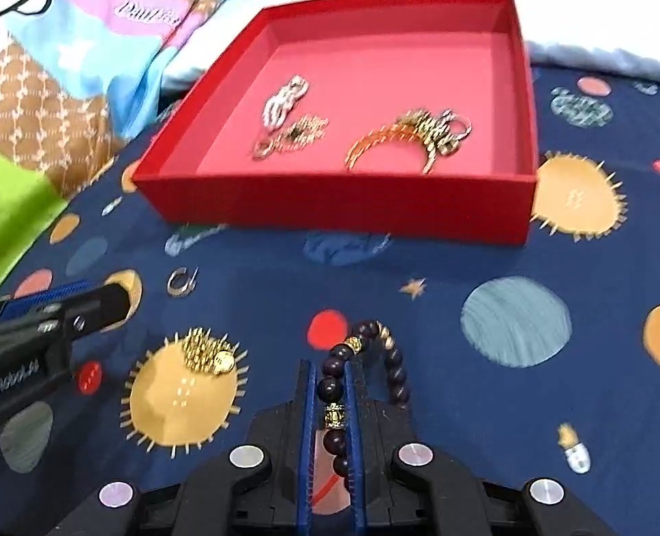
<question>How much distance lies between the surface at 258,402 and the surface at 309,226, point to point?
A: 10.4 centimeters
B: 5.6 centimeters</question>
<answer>A</answer>
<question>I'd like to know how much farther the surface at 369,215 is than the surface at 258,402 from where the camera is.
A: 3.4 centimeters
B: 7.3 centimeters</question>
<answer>A</answer>
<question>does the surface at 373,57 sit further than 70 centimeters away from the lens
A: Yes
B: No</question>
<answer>B</answer>
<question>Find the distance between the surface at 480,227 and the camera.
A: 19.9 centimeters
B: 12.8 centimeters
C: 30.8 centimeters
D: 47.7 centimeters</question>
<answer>A</answer>
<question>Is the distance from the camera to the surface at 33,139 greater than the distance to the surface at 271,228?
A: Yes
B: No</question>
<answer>A</answer>
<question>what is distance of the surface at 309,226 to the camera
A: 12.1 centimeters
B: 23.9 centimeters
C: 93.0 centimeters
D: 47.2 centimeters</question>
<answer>B</answer>
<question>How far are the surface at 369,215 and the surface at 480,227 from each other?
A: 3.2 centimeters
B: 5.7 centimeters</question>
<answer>B</answer>
